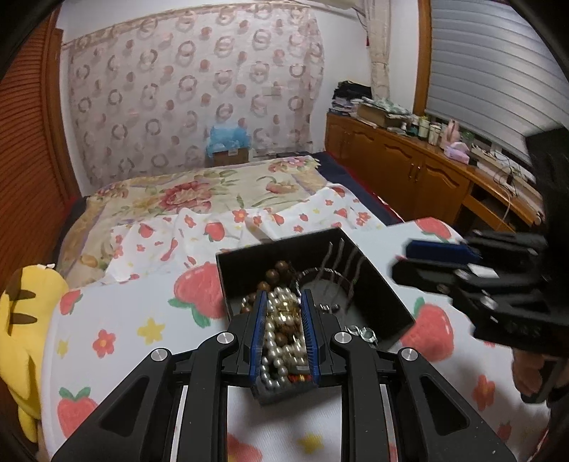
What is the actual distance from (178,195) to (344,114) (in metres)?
1.655

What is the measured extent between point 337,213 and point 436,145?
1171mm

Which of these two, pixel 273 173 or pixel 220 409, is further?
pixel 273 173

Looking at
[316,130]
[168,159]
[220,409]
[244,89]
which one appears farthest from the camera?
[316,130]

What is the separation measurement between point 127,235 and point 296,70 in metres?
1.865

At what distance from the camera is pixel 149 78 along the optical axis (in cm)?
113.1

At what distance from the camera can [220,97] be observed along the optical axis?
4.949 ft

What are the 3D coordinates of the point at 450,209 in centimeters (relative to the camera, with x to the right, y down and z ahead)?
(98.4, -18.9, 101.0)

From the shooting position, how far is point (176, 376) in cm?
6.3

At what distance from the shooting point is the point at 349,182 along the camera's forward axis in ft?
3.530

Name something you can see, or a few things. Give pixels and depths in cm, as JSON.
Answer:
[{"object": "black open box", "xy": [317, 284], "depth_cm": 23.7}, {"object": "patterned curtain", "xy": [192, 78], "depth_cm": 129.6}]

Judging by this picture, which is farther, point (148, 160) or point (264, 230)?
point (148, 160)

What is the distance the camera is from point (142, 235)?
2.190 ft

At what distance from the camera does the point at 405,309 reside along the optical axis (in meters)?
0.147

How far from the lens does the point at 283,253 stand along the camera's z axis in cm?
21.4

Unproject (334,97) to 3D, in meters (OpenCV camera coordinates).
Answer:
(0.497, -1.436, 1.802)

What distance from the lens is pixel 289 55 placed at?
1.402 metres

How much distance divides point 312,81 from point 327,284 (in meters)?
2.076
